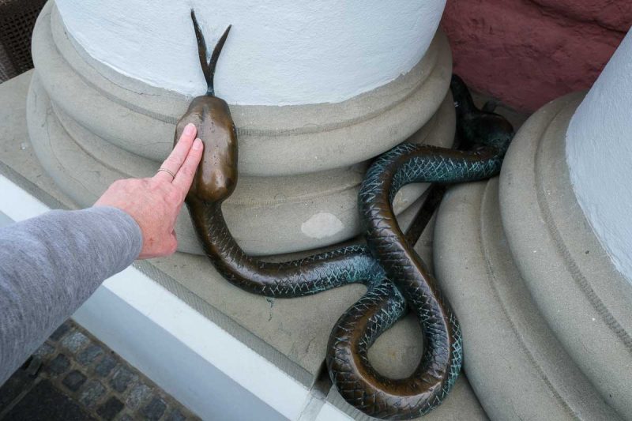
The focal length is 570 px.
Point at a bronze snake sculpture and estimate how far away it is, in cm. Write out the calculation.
Location: (355, 261)
Edge pixels: (191, 11), (460, 368)
Size in pixels = √((460 - 191)² + (368 - 11)²) = 447 px
Actual size ≈ 63.0 cm
Distance from the camera = focal length · actual size / size in pixels = 570 · 63.0 / 447 = 80.3 cm
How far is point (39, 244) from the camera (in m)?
0.500
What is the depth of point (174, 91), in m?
0.779
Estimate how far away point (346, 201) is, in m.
0.881
